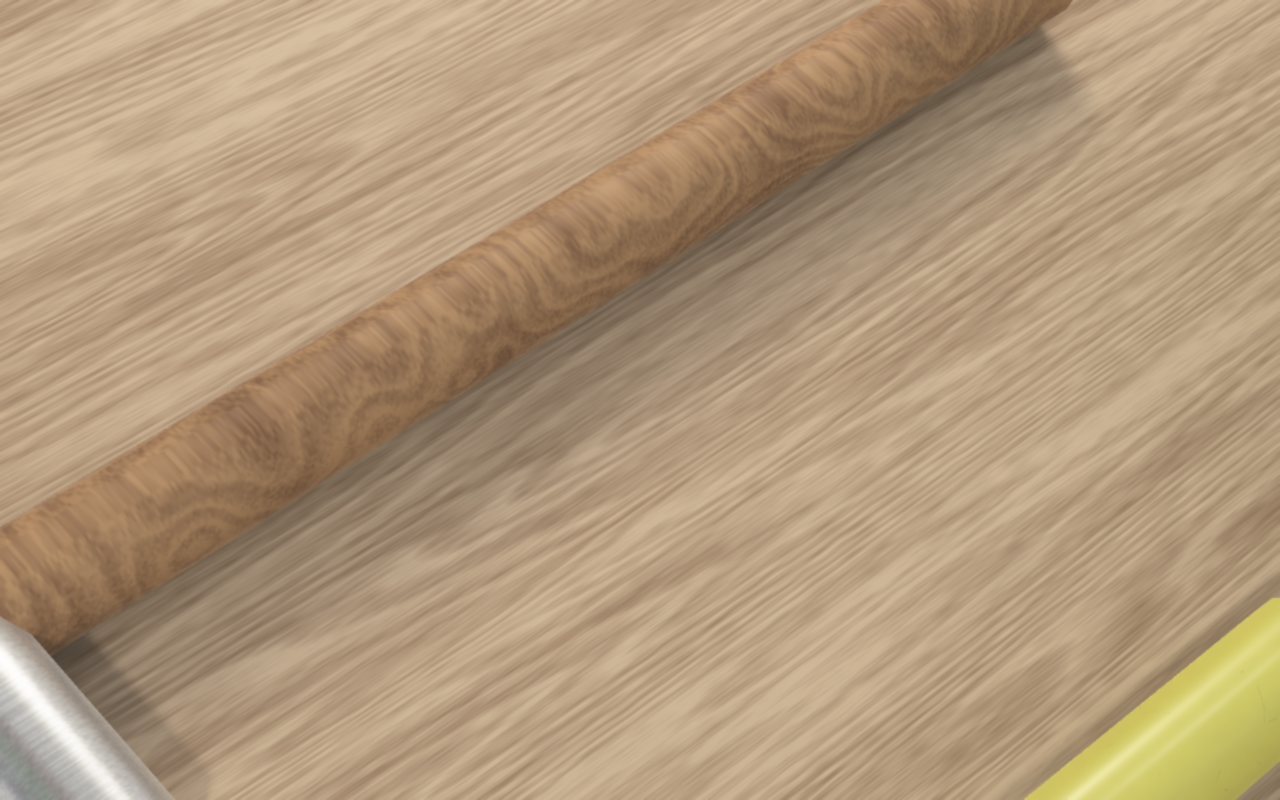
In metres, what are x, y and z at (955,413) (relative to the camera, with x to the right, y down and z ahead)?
(0.068, 0.003, 0.516)

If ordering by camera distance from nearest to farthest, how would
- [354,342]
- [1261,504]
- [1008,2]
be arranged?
1. [354,342]
2. [1261,504]
3. [1008,2]

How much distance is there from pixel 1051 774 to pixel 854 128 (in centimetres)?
15.6

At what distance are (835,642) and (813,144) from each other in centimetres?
11.8

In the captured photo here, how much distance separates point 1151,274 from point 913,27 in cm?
7.8

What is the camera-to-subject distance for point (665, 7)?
22.79 inches

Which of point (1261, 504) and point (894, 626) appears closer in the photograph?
point (894, 626)

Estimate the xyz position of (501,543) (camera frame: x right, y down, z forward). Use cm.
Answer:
(-2.8, 2.9, 47.9)

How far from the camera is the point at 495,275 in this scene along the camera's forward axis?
488mm

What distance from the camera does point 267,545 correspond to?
47.1cm

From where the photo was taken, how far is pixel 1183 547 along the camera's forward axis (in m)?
0.503

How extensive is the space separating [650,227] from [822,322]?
0.153 feet

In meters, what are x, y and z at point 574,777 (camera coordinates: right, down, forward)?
(-0.012, 0.071, 0.450)

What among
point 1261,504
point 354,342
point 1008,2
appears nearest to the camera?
point 354,342

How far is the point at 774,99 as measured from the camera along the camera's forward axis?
0.529 m

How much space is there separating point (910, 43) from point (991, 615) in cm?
14.0

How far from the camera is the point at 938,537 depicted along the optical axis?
0.496m

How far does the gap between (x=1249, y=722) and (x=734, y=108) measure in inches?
6.79

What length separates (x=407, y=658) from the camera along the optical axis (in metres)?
0.460

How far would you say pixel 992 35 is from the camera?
1.850ft

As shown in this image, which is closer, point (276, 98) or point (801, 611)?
point (801, 611)

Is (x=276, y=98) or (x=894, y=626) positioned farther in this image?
(x=276, y=98)

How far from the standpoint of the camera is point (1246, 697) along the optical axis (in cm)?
45.2
